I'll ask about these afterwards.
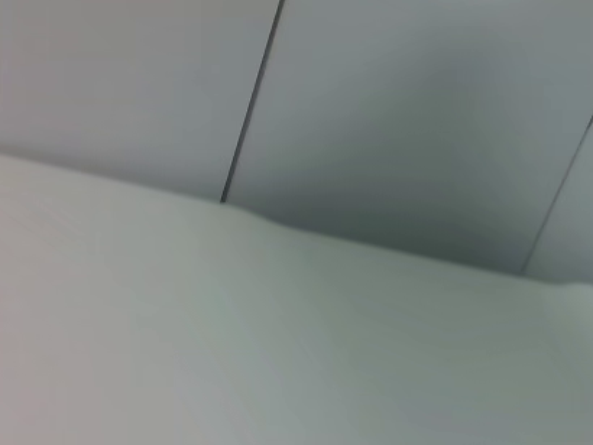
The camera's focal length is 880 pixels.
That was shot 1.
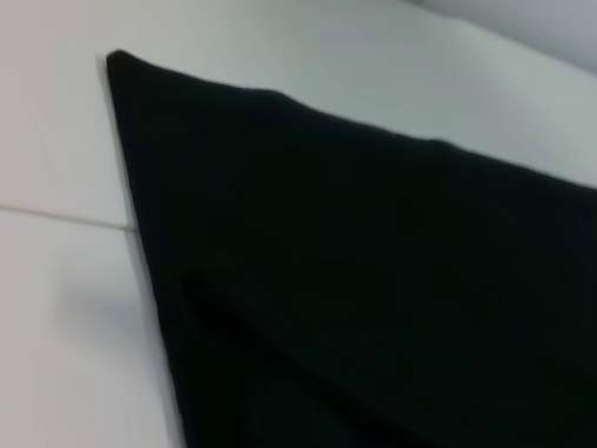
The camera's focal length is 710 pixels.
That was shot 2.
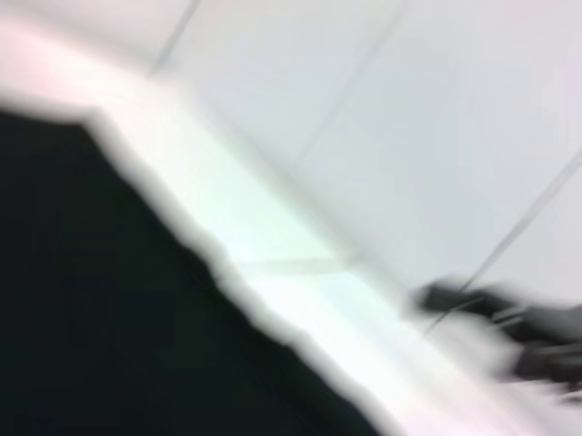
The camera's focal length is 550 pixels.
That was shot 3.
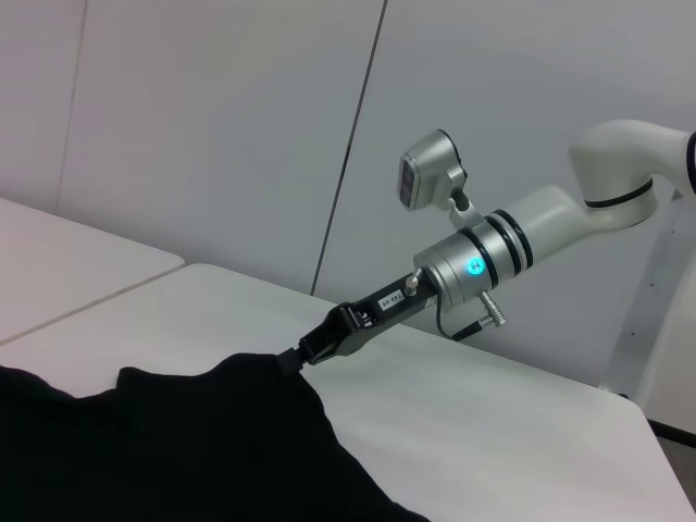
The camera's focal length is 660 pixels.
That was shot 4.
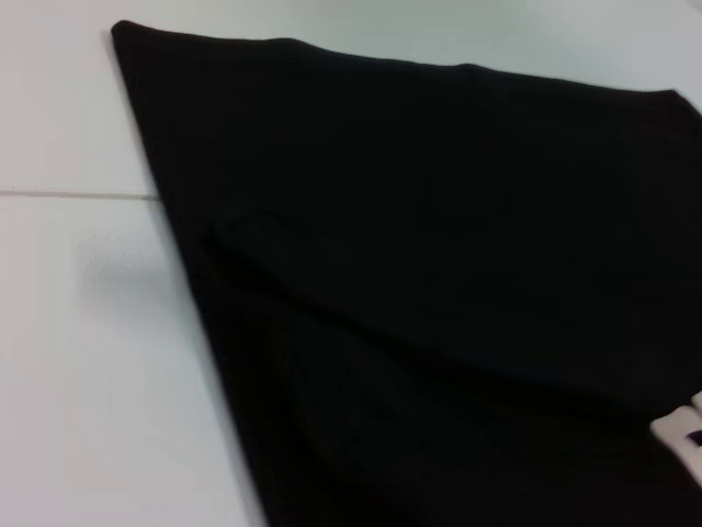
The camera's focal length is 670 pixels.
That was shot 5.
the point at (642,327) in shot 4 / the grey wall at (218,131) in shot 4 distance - 1.73 m
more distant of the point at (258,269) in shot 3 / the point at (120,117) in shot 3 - the point at (120,117) in shot 3
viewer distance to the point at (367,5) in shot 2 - 0.86 m
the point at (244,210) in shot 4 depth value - 0.90 m
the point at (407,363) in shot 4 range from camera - 0.72 m
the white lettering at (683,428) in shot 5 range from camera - 0.30 m
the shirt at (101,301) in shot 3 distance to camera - 0.42 m
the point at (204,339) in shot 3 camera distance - 0.46 m
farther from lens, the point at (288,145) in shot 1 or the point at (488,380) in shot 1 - the point at (288,145) in shot 1
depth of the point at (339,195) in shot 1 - 0.89 m
